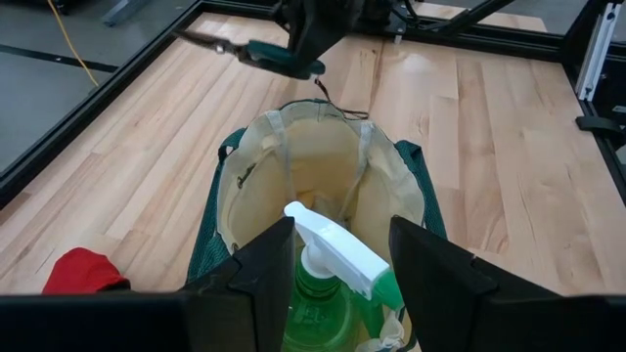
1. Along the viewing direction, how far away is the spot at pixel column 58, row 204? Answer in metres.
0.364 m, roughly.
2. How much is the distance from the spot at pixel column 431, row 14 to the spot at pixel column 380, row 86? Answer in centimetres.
They're about 30.4 cm apart.
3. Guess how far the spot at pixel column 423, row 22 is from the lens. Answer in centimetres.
Roughly 63.3 cm from the viewpoint.
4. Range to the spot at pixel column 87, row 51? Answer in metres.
Roughly 2.104 m from the viewpoint.
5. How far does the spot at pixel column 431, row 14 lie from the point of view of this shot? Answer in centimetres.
Maybe 69.3 cm.
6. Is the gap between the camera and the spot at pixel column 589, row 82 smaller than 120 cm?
yep
